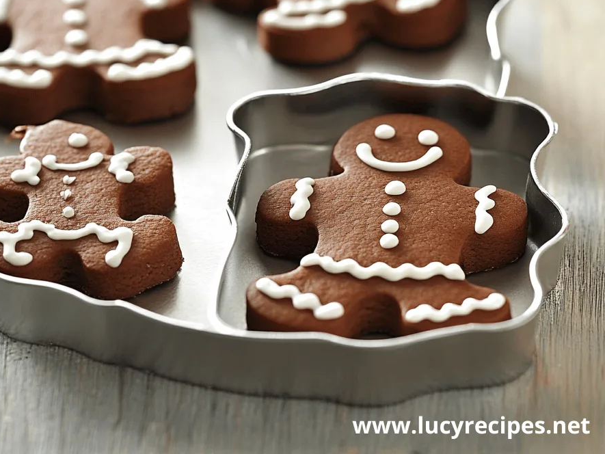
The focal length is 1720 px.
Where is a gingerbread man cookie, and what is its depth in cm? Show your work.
Position in the image: (387, 236)
Edges: (251, 284), (517, 195)
Size in the image = sqrt((517 - 251)^2 + (284 - 195)^2) = 280 px
Physical size: about 7.1 cm
Depth = focal length * physical size / size in the image = 1720 * 7.1 / 280 = 43.6 cm
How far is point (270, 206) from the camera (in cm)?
44.4
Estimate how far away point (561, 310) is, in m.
0.434
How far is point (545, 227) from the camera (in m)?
0.441
